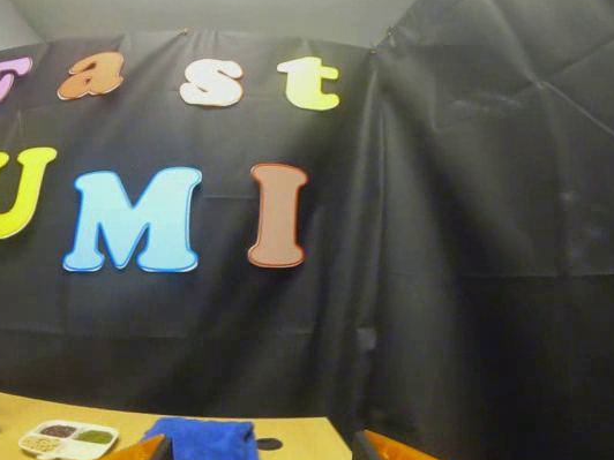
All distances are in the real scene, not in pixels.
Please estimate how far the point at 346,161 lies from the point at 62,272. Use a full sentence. As the crow flies, the point at 346,161 to the point at 62,272 is 0.597 meters.
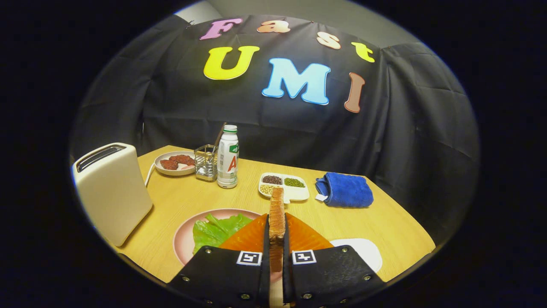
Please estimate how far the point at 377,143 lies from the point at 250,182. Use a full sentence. As the crow flies, the point at 377,143 to the point at 250,182 is 0.837 meters.
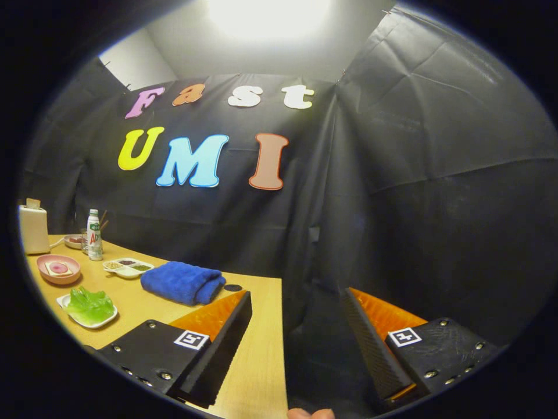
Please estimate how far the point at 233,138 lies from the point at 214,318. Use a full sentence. As the crow flies, the point at 233,138 to the point at 214,318 is 0.719 meters.
